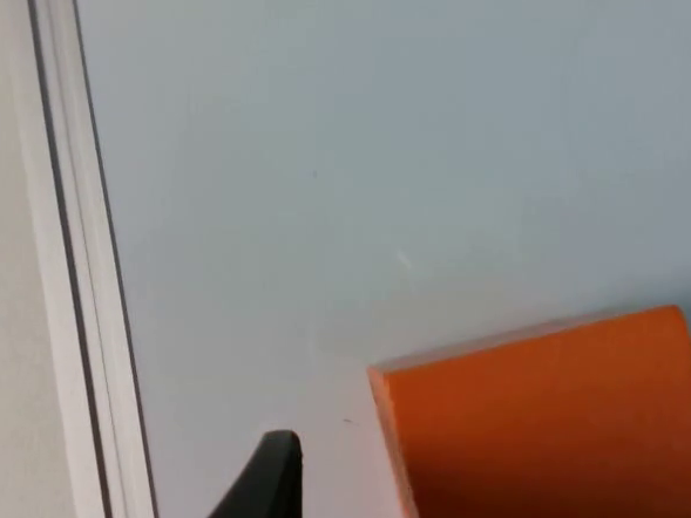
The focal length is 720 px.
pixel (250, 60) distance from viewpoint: 18 centimeters.
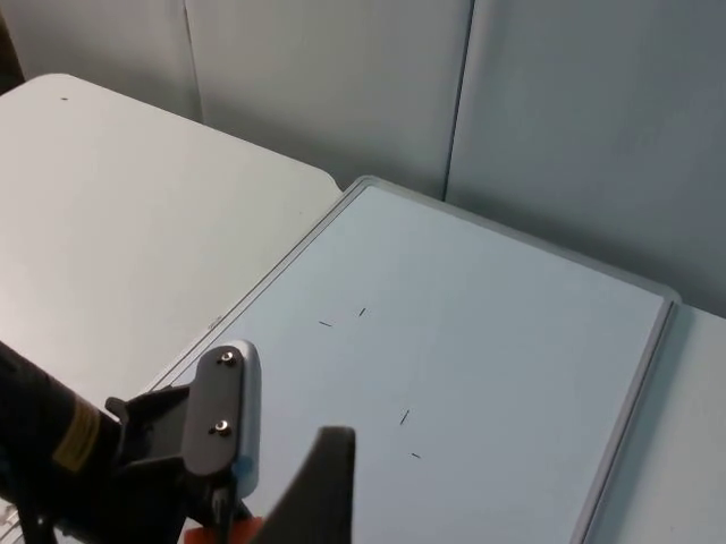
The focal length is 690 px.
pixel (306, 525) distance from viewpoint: 8 centimeters.
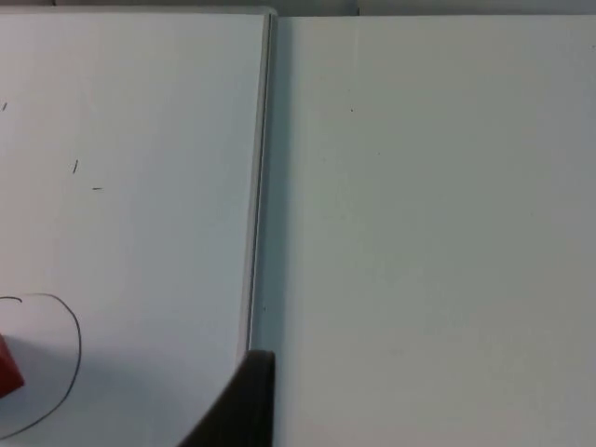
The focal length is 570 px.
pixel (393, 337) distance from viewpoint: 43 centimeters.
